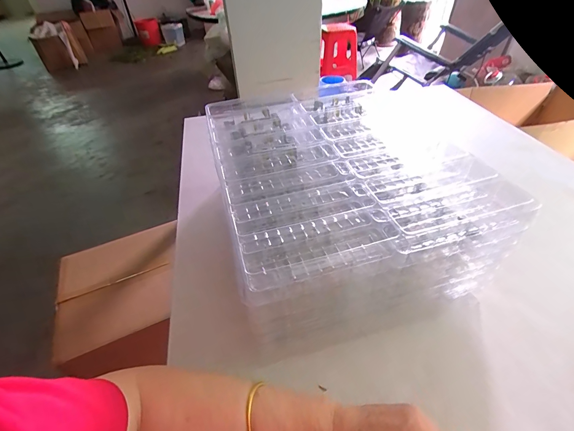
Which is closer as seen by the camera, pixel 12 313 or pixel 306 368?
pixel 306 368

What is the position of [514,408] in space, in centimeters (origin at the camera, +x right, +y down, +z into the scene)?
(26.9, 22.9, 35.6)

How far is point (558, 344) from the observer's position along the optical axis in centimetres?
39.5

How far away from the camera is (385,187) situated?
421 mm

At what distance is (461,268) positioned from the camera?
402mm

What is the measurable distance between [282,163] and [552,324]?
442 millimetres

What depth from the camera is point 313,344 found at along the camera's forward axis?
0.410m

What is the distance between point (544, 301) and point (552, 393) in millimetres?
122

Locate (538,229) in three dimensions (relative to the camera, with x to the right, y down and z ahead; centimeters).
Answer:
(43.0, 2.4, 51.4)

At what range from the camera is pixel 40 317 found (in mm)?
1691

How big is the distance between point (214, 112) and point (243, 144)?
0.123m

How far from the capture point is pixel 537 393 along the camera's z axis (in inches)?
14.41

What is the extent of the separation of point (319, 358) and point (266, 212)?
20.7 cm

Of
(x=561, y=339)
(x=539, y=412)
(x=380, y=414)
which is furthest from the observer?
(x=561, y=339)

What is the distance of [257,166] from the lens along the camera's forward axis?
470mm

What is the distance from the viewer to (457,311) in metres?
0.435

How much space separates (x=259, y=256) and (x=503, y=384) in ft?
1.137

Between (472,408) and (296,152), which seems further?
(296,152)

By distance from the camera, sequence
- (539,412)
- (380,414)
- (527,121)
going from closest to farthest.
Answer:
(380,414) → (539,412) → (527,121)

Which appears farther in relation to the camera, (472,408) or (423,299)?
(423,299)

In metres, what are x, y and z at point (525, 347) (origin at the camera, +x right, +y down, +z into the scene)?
(0.318, 0.176, 0.401)

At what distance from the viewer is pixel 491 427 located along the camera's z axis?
34.3 cm

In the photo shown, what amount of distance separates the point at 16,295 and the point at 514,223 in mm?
2180
